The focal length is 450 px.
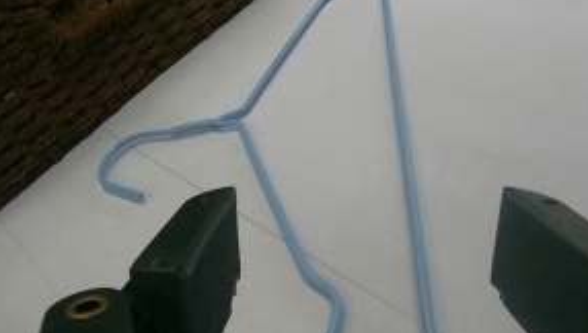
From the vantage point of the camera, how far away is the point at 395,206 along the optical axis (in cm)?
20.3

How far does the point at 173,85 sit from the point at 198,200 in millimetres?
270

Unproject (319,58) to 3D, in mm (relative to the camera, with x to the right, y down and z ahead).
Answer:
(18, -72, 306)

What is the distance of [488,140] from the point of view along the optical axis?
209 millimetres

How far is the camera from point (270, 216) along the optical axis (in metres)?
0.227

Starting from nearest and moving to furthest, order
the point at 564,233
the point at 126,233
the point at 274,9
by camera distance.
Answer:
1. the point at 564,233
2. the point at 126,233
3. the point at 274,9

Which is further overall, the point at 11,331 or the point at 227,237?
the point at 11,331

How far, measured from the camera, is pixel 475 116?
0.729 feet

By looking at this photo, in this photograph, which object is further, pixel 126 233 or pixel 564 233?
pixel 126 233

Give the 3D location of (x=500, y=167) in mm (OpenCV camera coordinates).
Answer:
(94, 0, 196)

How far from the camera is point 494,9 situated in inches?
10.84

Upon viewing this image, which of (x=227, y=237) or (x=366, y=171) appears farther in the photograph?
(x=366, y=171)

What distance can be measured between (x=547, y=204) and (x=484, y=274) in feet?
0.289

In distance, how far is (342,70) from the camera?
0.289m

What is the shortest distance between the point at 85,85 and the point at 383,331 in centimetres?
27.6

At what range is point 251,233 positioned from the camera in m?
0.224

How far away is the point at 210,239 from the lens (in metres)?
0.085

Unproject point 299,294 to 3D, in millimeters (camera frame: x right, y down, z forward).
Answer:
(2, 56, 191)

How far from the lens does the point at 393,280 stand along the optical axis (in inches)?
7.04

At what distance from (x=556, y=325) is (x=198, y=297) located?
0.065 metres

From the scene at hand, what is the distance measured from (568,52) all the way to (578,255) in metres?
0.199

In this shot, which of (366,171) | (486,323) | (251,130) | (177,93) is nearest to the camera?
(486,323)

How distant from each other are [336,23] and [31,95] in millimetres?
213
